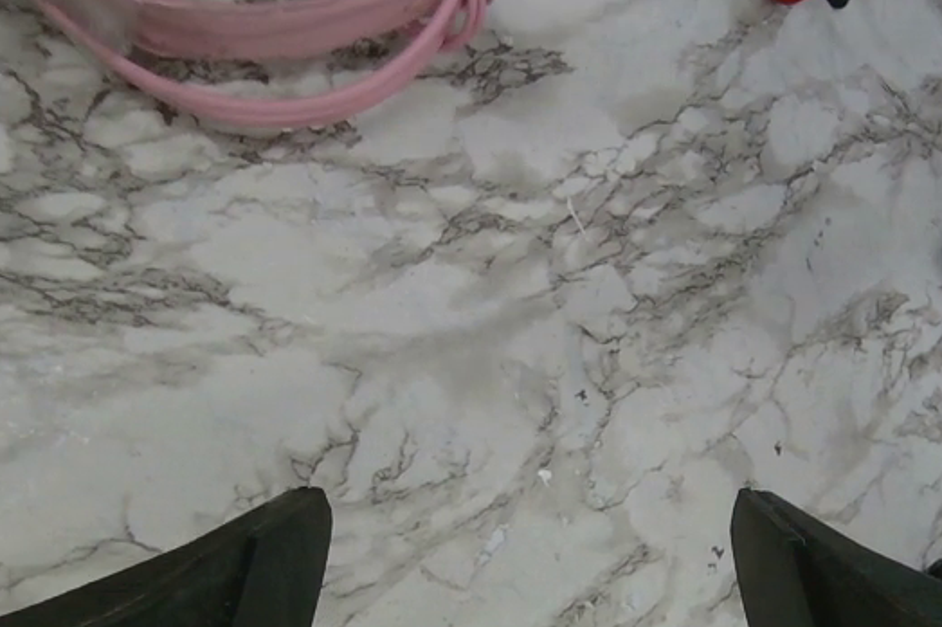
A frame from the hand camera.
> What left-right shift would put the TCP in line with the pink headphones seen at (110, 13)? A rough figure will do.
For the fingers to line up with the pink headphones seen at (110, 13), the hand should shift 140 millimeters left.
